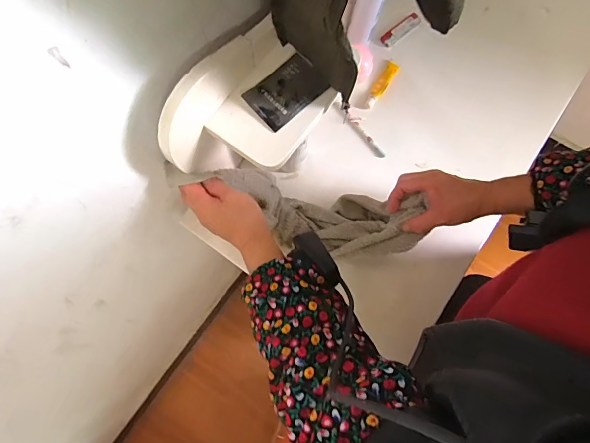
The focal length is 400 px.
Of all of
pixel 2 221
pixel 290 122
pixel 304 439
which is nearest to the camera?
pixel 304 439

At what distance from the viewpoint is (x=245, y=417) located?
1194 millimetres

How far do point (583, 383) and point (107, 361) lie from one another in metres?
0.802

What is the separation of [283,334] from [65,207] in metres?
0.263

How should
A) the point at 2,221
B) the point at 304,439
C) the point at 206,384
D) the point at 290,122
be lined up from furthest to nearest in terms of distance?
the point at 206,384
the point at 290,122
the point at 2,221
the point at 304,439

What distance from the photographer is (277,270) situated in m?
0.421

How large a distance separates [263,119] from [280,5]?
0.379ft

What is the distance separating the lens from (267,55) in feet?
1.525

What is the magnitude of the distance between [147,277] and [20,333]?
230 millimetres

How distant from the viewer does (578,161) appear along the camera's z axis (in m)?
0.415

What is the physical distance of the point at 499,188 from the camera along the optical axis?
47.5 cm

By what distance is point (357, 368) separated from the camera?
0.321 meters

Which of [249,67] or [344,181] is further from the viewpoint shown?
[344,181]

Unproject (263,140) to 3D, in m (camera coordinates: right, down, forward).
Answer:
(-0.035, -0.091, 0.444)

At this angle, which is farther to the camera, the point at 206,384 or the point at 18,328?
the point at 206,384

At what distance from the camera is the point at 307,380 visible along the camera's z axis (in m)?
0.327

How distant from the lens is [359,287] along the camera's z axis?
0.868 meters

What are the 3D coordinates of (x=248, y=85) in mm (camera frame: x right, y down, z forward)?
(-54, -157, 455)

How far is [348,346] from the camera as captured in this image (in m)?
0.346

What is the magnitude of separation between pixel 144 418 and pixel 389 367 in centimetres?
110.3

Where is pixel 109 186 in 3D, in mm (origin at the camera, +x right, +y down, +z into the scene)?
(-213, -40, 454)

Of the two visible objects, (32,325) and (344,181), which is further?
(344,181)

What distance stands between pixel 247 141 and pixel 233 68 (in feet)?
0.267
